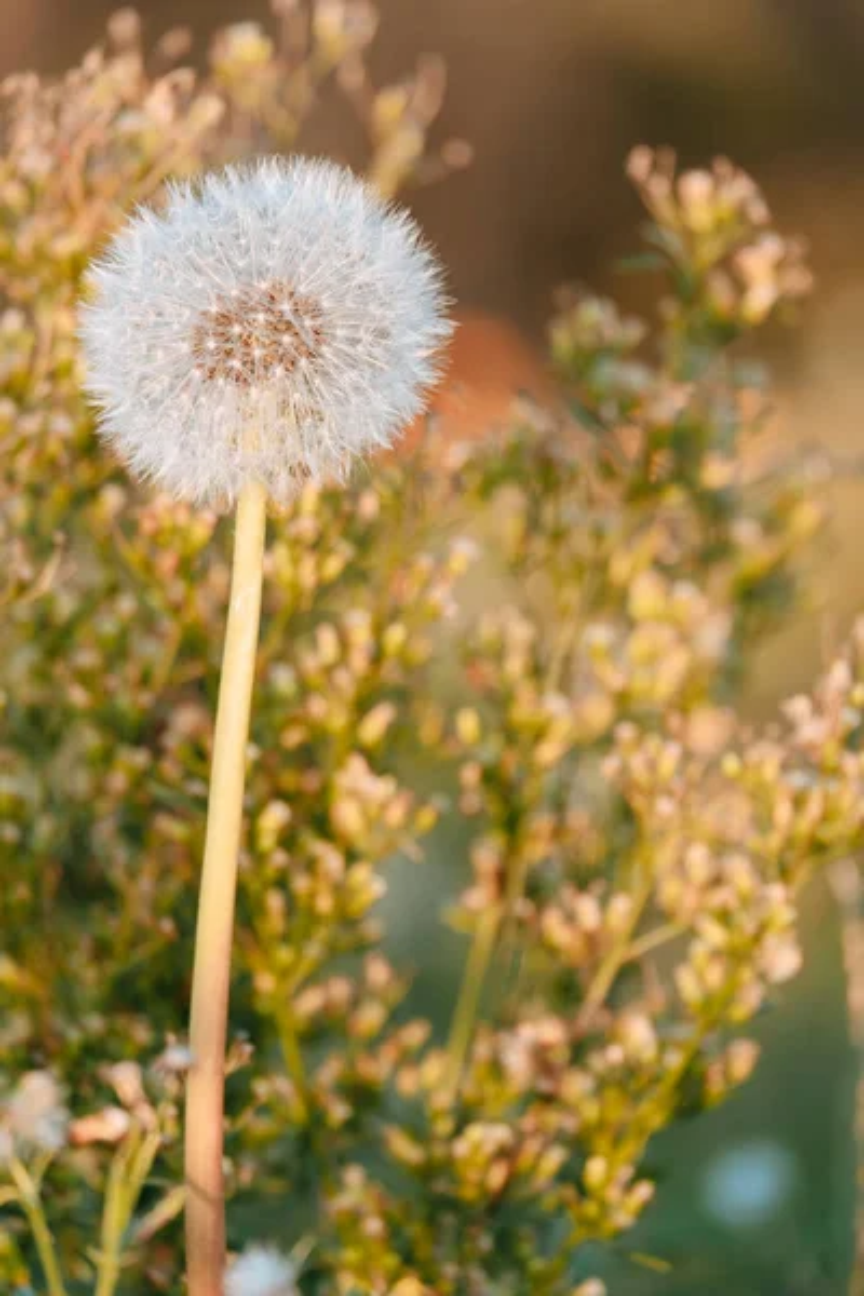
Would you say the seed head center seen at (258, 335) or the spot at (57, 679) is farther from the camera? spot at (57, 679)
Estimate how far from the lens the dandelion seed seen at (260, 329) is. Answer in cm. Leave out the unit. 33.0
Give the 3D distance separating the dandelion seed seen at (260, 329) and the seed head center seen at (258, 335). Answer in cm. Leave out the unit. 0.1
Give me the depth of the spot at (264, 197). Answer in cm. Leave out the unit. 34.9
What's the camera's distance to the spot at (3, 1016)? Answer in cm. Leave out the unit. 45.0
